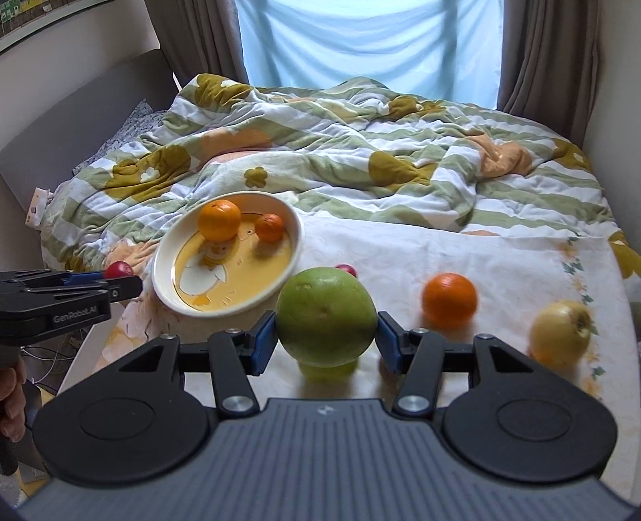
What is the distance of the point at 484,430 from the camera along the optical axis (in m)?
0.044

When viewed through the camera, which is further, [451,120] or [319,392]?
[451,120]

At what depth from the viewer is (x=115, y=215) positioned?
2.487 ft

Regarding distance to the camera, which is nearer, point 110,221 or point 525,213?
point 525,213

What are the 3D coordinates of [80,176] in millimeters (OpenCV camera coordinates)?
(-821, -235, 741)

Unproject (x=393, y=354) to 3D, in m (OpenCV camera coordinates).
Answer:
(0.024, 0.038, 0.098)

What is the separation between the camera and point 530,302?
27.4cm

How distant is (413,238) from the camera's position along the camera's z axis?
0.361m

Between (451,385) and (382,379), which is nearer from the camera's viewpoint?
(451,385)

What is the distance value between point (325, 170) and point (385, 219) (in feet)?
0.848

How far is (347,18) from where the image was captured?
110.2cm

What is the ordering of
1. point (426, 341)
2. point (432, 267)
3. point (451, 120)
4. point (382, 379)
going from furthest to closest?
point (451, 120), point (432, 267), point (382, 379), point (426, 341)

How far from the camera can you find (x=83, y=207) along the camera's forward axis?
2.345 feet

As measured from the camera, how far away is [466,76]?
3.760 ft

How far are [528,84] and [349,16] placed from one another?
0.868m

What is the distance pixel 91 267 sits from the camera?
0.692 meters

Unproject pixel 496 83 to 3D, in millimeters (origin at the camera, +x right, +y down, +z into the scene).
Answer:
(840, -792, 1118)

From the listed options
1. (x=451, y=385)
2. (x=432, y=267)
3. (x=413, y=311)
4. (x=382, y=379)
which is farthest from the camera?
(x=432, y=267)

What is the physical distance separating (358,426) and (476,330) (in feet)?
0.872

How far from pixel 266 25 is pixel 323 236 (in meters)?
1.422

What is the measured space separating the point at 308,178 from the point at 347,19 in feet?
3.191

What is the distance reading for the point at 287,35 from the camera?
1229 millimetres

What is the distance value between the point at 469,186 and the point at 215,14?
1.326 m
